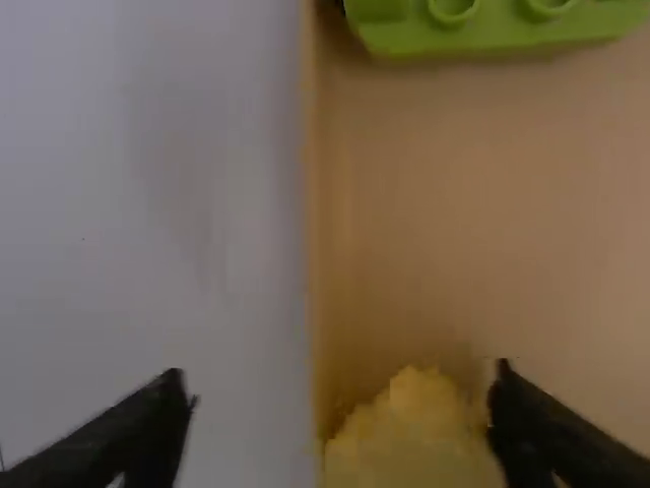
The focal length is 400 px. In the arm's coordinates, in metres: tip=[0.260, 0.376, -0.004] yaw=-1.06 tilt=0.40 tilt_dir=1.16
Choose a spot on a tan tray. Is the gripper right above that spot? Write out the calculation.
Tan tray: at (479, 192)
Going straight down, the gripper lands at: (352, 359)
Gap right in the picture ≈ 0.032 m
Gap up in the picture ≈ 0.046 m
Picture right, in the arm's axes = (cos(yaw), sin(yaw)) = (cos(-1.06), sin(-1.06)) = (0.489, -0.872)
Picture up, in the arm's axes = (-sin(yaw), cos(yaw)) = (0.872, 0.489)
Move = gap right × picture right + gap up × picture up = 0.032 × (0.489, -0.872) + 0.046 × (0.872, 0.489) = (0.056, -0.005) m
Goal = tip + move = (0.260, 0.376) + (0.056, -0.005) = (0.316, 0.371) m
Length of the move = √(0.056² + (-0.005)²) = 0.056 m
Lined up (within 0.02 m)? 0.056 ≥ 0.02, so no
